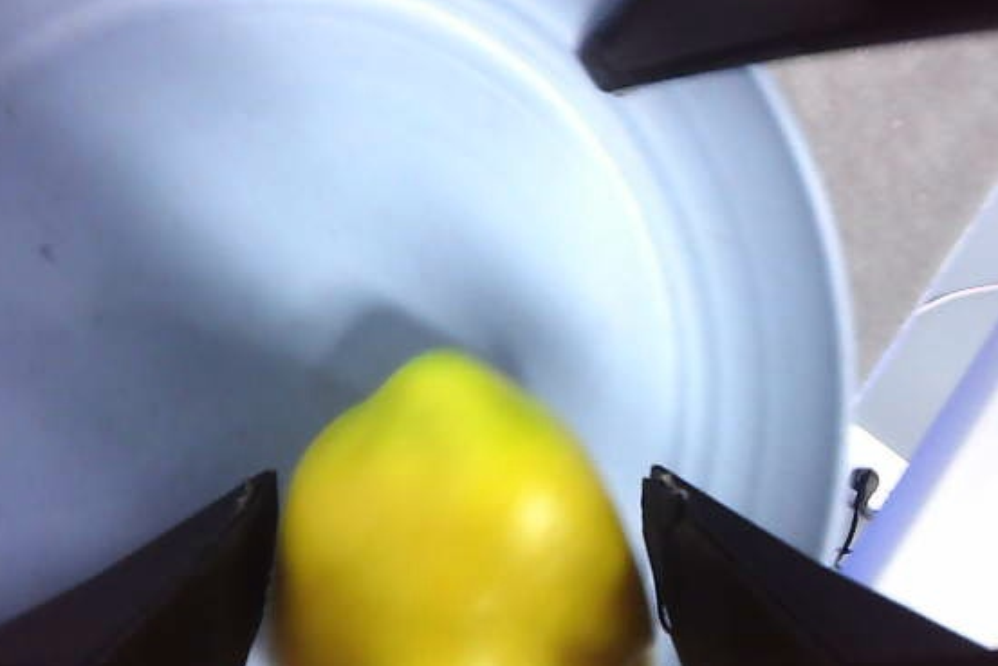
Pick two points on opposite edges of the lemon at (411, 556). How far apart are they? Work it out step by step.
True span: about 5.3 cm
Edge pixels: (278, 556), (632, 556)
Apparent span = 632 - 278 = 354 px
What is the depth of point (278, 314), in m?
0.179
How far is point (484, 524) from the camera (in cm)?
11.0
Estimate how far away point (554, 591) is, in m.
0.110
